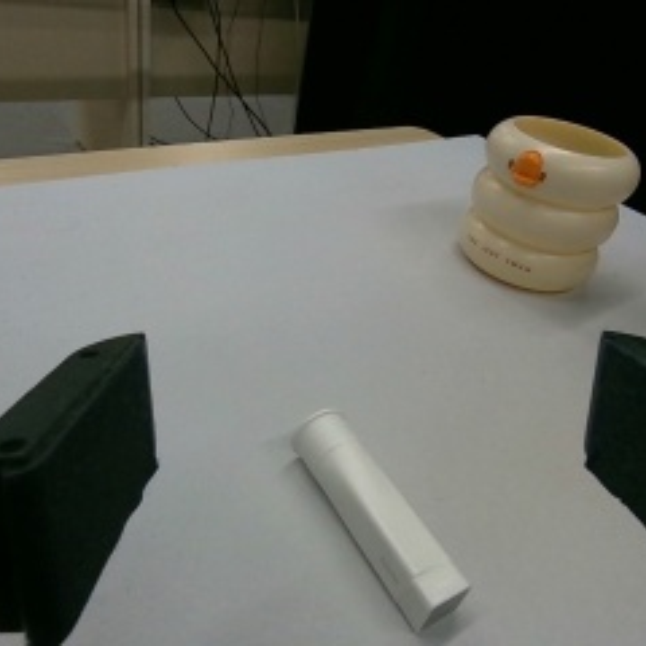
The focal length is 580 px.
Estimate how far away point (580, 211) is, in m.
0.376
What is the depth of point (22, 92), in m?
1.565
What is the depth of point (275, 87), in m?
1.865
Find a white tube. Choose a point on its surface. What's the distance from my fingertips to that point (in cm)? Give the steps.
Where the fingertips would meet: pixel (378, 356), depth ≈ 11.2 cm
White tube: pixel (423, 580), depth ≈ 19.6 cm
Ahead = object depth − fingertip depth = 19.6 − 11.2 = 8.4 cm
Right of the fingertips ≈ 2.3 cm
Down from the fingertips ≈ 8.1 cm
Straight-line distance = √(ahead² + right² + down²) = √(8.4² + 2.3² + 8.1²) = 11.9 cm
